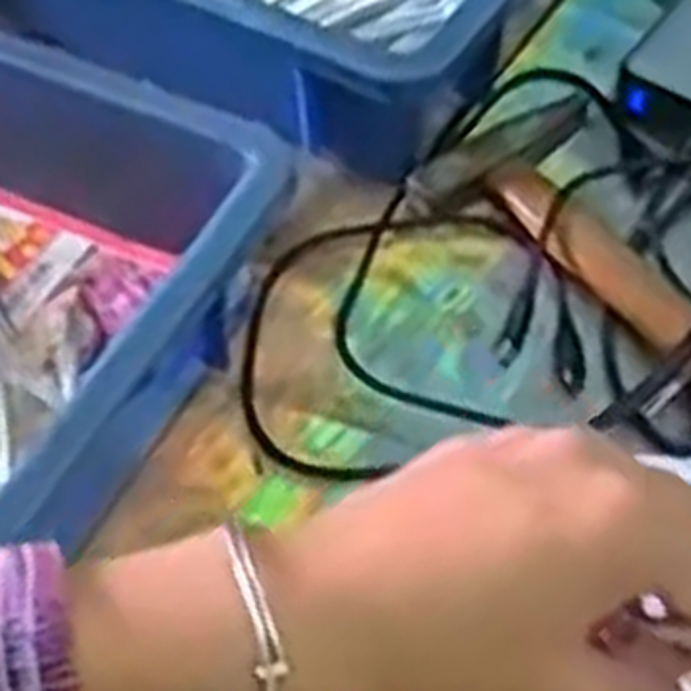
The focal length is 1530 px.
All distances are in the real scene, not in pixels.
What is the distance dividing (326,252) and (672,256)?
0.132 metres

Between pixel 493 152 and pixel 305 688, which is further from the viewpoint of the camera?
pixel 493 152

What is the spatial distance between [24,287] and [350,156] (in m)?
0.143

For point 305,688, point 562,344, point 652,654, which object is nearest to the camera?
point 305,688

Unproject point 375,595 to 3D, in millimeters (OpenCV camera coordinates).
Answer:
(7, 55, 347)

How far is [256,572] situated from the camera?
1.147 feet

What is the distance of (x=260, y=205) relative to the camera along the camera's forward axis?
19.95 inches

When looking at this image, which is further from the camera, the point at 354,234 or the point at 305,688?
the point at 354,234

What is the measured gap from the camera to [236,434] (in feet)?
1.724

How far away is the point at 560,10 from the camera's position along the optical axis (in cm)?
66.8

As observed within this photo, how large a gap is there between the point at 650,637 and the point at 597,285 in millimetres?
197

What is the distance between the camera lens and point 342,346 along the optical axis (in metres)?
0.550

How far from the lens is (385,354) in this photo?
0.549 m

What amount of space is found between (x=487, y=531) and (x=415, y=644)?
0.031m

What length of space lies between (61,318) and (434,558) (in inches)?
9.75

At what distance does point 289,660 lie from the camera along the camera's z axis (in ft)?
1.123

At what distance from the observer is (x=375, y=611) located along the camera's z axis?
0.346 meters

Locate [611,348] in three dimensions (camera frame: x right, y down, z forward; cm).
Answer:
(9.6, 0.1, 55.7)

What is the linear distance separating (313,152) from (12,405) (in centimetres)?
15.6

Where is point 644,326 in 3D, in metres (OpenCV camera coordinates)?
(0.110, -0.007, 0.564)

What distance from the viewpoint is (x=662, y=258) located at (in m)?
0.575

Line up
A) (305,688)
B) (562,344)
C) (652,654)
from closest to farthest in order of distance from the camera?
(305,688)
(652,654)
(562,344)
